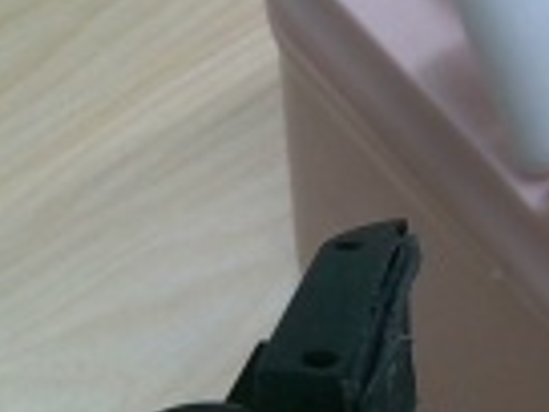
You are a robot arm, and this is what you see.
camera proximity the spot at pixel (50, 337) vs the spot at pixel (458, 187): spot at pixel (458, 187)
shallower of the spot at pixel (147, 46) and the spot at pixel (6, 300): spot at pixel (6, 300)
the spot at pixel (284, 292) observed depth (cm): 28.4
the spot at pixel (228, 171) distance to camera (cm): 30.7
the spot at pixel (10, 329) z-depth (cm): 28.2
range the spot at pixel (50, 337) to the spot at pixel (10, 329) (cm): 1.2
